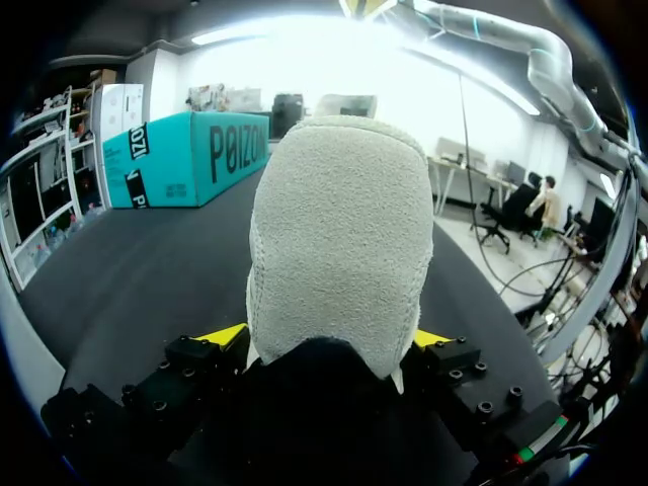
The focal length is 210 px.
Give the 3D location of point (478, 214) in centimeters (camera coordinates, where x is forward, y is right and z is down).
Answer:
(302.4, 268.9, -61.5)

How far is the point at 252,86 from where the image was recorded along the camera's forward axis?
7.399ft

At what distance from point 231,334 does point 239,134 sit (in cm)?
44.2

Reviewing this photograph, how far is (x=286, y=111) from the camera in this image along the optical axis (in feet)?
7.231

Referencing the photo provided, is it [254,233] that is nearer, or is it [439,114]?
[254,233]

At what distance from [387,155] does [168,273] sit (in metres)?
0.204

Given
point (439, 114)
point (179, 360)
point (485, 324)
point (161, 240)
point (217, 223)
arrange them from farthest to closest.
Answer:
1. point (439, 114)
2. point (217, 223)
3. point (161, 240)
4. point (485, 324)
5. point (179, 360)

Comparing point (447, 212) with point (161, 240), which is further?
point (447, 212)

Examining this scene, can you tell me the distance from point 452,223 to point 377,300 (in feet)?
9.872

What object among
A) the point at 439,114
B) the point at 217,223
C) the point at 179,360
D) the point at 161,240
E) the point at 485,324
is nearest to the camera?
the point at 179,360

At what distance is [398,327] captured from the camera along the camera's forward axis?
0.227 ft

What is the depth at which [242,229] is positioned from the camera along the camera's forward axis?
9.82 inches

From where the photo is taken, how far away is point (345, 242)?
66 millimetres

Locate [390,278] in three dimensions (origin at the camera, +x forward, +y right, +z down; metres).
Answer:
(0.066, 0.021, 0.010)

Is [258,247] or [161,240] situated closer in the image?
[258,247]

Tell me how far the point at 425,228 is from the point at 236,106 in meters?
3.165

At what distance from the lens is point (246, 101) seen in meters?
2.216

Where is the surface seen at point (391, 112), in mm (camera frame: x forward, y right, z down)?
(2512, 947, -1956)

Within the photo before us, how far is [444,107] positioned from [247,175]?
346.7cm

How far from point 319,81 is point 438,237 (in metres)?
3.040

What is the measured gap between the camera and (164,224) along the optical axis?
0.247 metres

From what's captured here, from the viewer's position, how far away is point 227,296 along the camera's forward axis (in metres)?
0.154

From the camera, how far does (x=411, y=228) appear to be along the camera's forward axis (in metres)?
0.065
